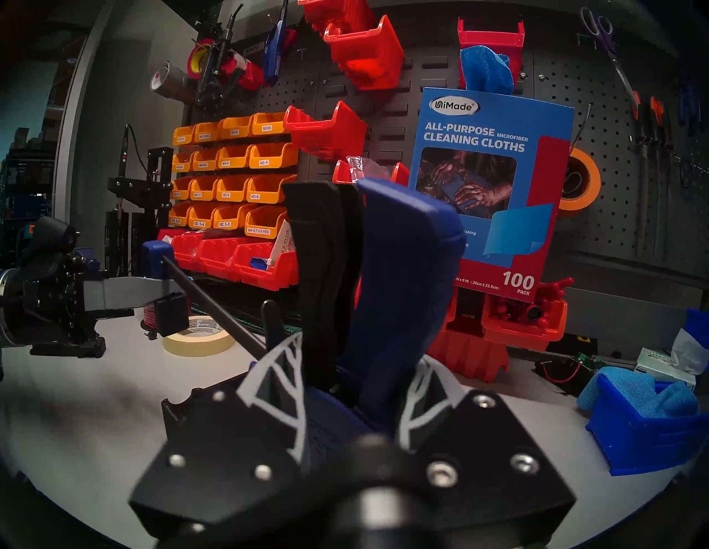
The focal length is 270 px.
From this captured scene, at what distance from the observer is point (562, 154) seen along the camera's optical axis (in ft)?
0.864

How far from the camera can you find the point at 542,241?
0.950 ft

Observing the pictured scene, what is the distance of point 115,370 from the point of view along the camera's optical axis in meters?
0.306

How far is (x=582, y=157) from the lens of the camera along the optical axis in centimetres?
37.7

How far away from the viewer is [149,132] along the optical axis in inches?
39.21

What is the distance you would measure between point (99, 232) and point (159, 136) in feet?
2.162

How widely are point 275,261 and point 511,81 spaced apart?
17.18 inches

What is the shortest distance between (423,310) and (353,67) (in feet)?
1.715

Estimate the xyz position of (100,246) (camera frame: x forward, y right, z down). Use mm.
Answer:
(1196, -1283, -132)

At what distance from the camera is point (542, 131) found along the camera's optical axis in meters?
0.266

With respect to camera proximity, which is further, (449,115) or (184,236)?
(184,236)

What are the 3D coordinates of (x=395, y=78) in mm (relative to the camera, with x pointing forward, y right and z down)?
(495, 92, -384)

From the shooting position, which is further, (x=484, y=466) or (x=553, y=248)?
(x=553, y=248)

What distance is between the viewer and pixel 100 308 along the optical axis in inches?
7.37

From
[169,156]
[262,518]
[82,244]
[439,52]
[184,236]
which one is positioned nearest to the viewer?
[262,518]

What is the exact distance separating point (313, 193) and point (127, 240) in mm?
849

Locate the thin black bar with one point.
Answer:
(214, 307)

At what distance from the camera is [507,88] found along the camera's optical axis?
30.8 centimetres
